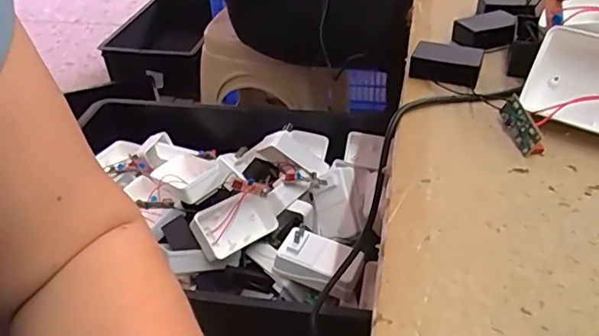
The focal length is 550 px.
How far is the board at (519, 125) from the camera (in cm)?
34.1
